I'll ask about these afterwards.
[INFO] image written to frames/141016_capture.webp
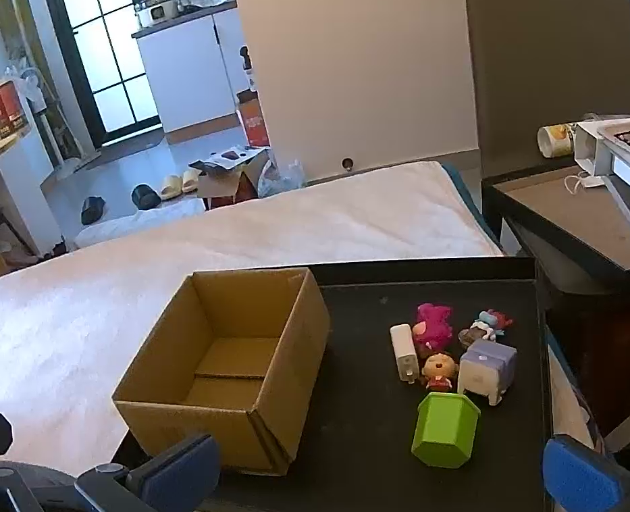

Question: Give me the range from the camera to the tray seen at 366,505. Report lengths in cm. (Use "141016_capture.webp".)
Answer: 35.6

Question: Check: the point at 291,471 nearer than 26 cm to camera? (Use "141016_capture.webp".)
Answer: no

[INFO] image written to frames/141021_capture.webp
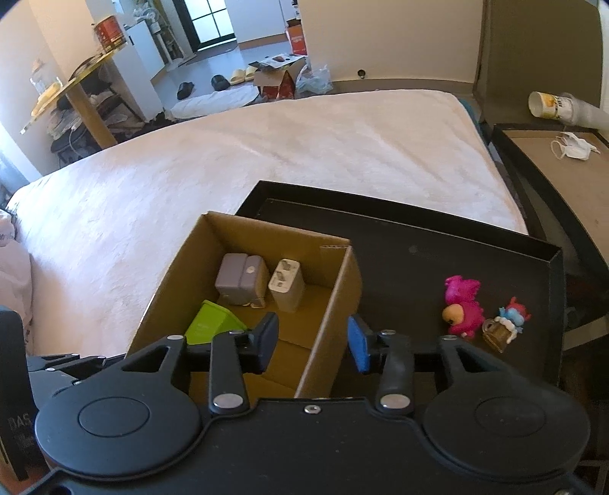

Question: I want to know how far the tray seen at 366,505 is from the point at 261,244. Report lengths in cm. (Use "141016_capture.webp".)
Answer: 45.7

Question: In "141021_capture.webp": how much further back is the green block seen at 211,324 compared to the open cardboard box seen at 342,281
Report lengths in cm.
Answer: 3.8

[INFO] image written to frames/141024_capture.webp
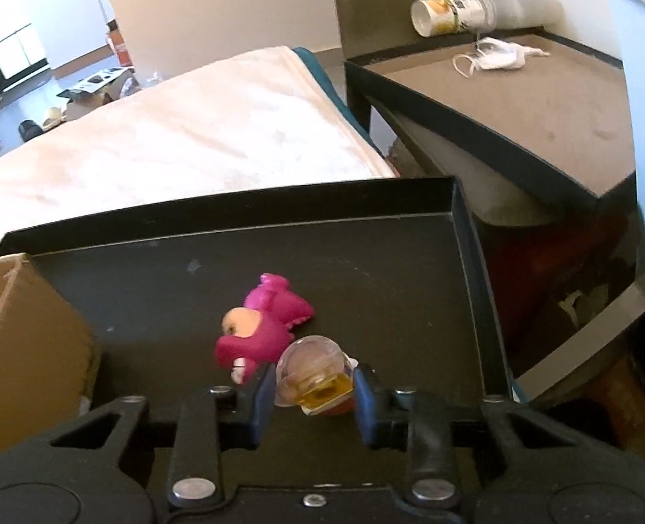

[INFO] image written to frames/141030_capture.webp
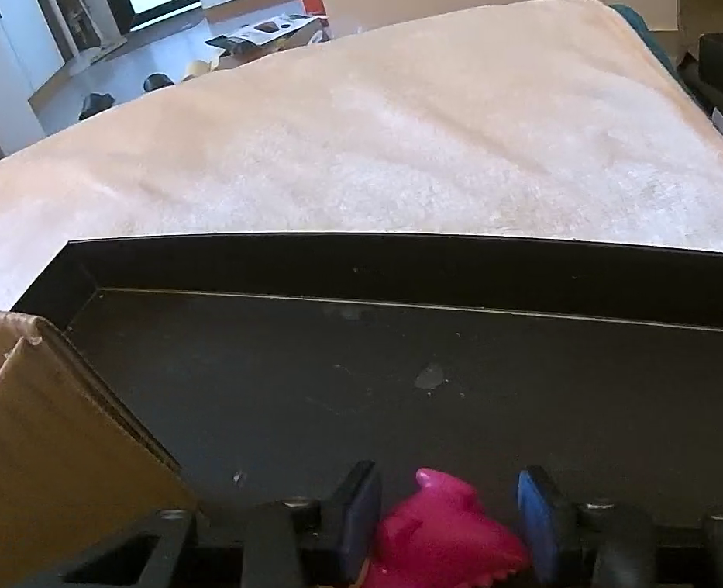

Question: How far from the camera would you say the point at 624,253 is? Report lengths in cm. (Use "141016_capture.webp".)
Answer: 55.1

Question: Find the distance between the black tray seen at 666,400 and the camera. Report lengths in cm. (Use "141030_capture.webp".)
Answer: 14.7

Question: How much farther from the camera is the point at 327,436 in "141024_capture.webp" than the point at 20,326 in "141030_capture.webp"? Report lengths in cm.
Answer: 7.0

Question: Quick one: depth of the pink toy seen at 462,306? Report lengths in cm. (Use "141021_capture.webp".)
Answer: 22.3

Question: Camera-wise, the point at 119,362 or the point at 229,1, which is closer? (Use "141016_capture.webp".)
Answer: point at 119,362

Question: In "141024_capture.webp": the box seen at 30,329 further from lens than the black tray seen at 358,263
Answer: no

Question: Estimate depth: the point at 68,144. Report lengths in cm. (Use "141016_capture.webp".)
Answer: 303.5

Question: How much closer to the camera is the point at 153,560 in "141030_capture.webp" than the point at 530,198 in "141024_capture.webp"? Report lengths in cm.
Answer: 21.0

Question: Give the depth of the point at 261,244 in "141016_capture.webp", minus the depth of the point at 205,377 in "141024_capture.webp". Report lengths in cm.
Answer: 53.7

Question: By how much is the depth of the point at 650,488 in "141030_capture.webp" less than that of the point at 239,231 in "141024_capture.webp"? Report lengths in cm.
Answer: 14.0

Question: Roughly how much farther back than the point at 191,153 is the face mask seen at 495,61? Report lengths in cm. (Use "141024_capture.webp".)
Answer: 8.6

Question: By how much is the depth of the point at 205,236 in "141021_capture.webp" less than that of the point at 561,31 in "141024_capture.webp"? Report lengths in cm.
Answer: 25.9

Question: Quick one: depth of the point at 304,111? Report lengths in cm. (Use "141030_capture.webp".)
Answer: 35.4

